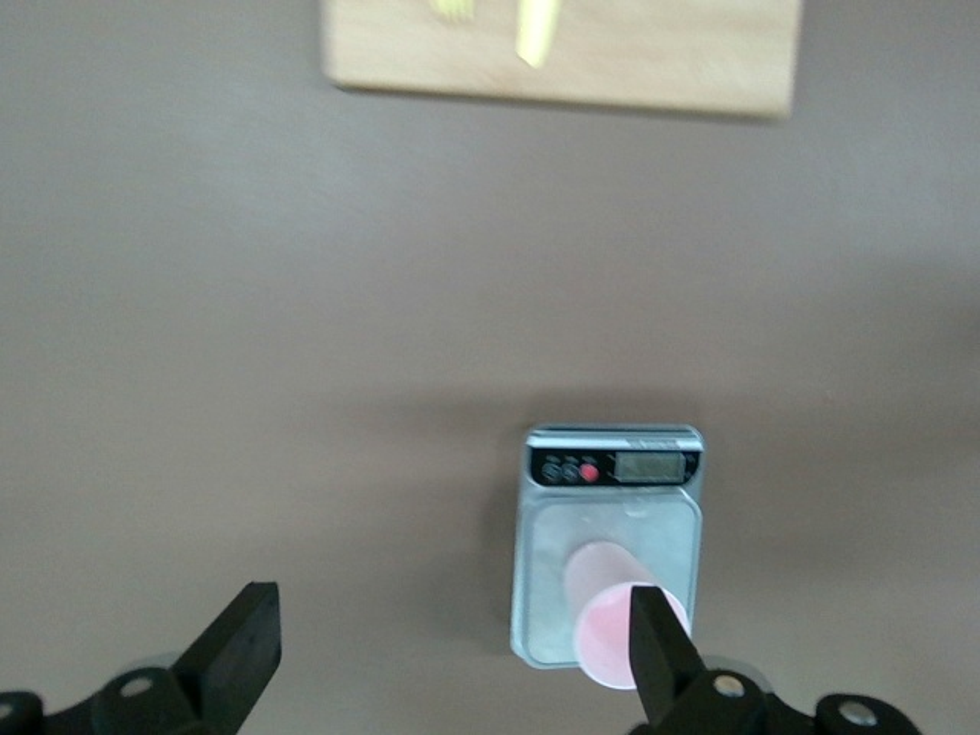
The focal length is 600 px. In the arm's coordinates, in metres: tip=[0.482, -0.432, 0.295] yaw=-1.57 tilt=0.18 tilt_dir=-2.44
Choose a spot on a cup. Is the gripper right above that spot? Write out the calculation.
Cup: pixel (608, 611)
Where the gripper would land: (434, 369)
Offset right in the image ≈ 0.103 m
Offset up in the image ≈ -0.138 m
Image right, in the arm's axes = (cos(yaw), sin(yaw)) = (cos(-1.57), sin(-1.57)) = (0.001, -1.000)
Image up, in the arm's axes = (-sin(yaw), cos(yaw)) = (1.000, 0.001)
Move = offset right × image right + offset up × image up = 0.103 × (0.001, -1.000) + (-0.138) × (1.000, 0.001) = (-0.138, -0.103) m
New position = tip + move = (0.482, -0.432) + (-0.138, -0.103) = (0.344, -0.535) m
Distance to move = √((-0.138)² + (-0.103)²) = 0.172 m
Lined up (within 0.02 m)? 0.172 ≥ 0.02, so no
